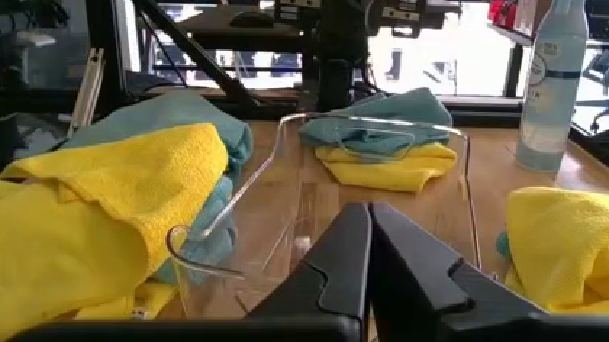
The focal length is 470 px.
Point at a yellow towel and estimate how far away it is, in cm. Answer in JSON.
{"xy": [400, 174], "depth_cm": 53.7}
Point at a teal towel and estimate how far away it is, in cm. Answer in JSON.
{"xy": [413, 106], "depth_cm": 62.0}
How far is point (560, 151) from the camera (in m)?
0.60
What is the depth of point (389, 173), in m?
0.54
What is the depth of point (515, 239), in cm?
38.1
